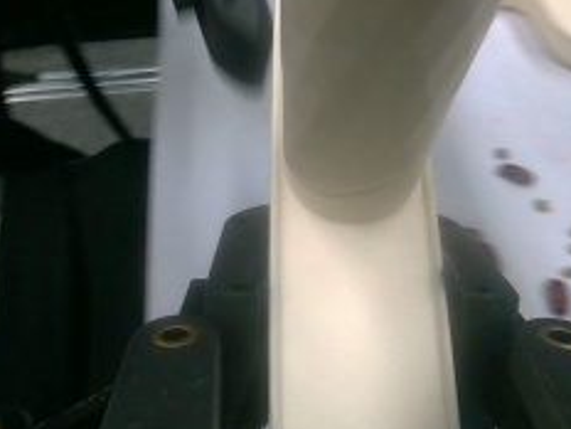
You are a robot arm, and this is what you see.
**Question:** Please report the distance between the lens and point column 429, row 403. Answer in a sentence.
**Answer:** I'd estimate 74mm.

**Question:** Please tell me the depth of the handle at column 390, row 53 as seen from the camera. Tell me briefly.
**Answer:** Approximately 65mm.

**Question:** which one closer to camera, point column 65, row 427 or point column 242, row 269? Tell me briefly.
**Answer:** Point column 65, row 427, by the look of it.

**Question:** the depth at point column 203, row 353? Tell me briefly.
**Answer:** 67mm or so.

**Question:** Let me check the distance from the handle at column 390, row 53 to point column 203, row 353. Tell me briefly.
**Answer:** Around 44mm, point to point.

**Question:** How far into the scene is point column 404, row 321, counting from the camera? Tell me briefly.
**Answer:** Estimated at 81mm.

